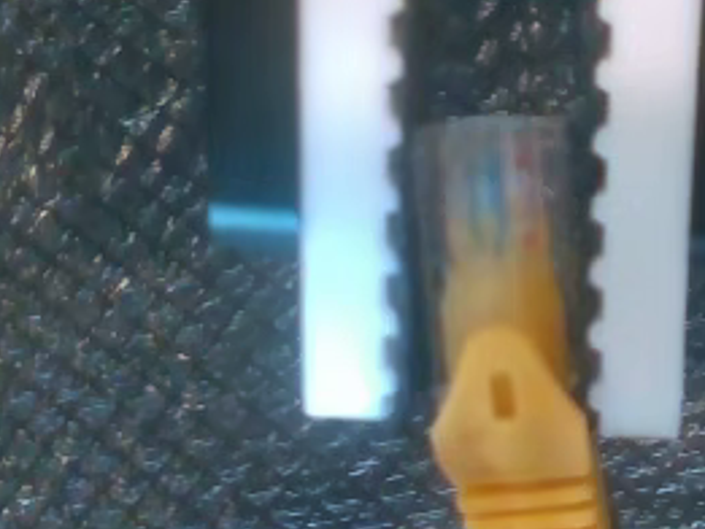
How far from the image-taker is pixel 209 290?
0.407 meters

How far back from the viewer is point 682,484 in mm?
377

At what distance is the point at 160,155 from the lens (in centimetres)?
41.3

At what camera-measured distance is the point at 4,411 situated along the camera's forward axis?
1.358 feet

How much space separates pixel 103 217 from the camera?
41.4 cm

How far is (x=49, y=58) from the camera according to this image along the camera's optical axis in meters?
0.422

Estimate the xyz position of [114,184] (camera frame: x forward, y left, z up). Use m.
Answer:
(0.415, 0.057, 0.020)

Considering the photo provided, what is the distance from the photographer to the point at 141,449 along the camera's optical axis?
0.405 meters

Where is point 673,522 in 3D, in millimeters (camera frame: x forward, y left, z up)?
(376, -74, -60)

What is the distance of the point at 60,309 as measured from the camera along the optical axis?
41.4cm

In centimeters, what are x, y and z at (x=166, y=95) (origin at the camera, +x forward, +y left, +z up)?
(41.4, 4.5, 4.2)

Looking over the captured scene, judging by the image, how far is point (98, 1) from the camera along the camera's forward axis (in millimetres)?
420
